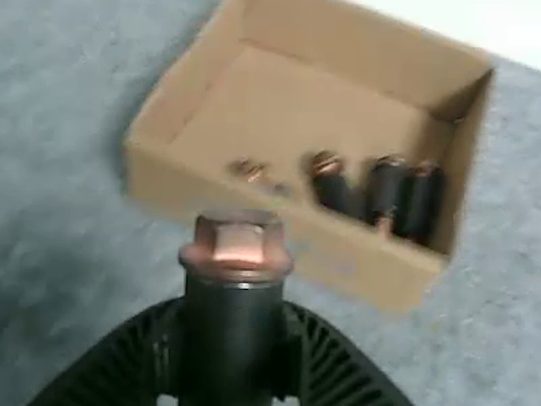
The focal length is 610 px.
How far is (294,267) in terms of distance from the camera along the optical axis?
302 millimetres

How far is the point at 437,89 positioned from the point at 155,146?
184mm

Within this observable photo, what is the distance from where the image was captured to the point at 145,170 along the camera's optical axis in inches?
11.29

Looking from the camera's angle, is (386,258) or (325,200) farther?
(325,200)

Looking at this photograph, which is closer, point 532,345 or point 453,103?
point 532,345

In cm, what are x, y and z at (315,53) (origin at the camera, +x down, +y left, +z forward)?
(-9.4, -2.8, 38.3)

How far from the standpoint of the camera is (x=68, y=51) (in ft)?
1.201

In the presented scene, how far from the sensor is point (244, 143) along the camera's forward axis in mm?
345

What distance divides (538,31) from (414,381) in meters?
0.265

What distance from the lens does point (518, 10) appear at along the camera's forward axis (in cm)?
40.9

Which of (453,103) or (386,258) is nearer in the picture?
(386,258)

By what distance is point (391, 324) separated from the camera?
0.968ft

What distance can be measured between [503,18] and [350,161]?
166 mm

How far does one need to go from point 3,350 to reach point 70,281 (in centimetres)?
4.1

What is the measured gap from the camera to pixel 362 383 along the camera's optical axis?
0.333ft

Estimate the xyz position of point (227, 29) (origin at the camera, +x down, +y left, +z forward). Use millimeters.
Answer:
(-102, 25, 354)

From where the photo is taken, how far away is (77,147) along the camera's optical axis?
326 mm

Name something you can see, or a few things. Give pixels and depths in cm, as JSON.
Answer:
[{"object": "black sleeve", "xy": [224, 367], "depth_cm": 11.3}, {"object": "copper bolt", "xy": [238, 248], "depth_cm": 11.0}]
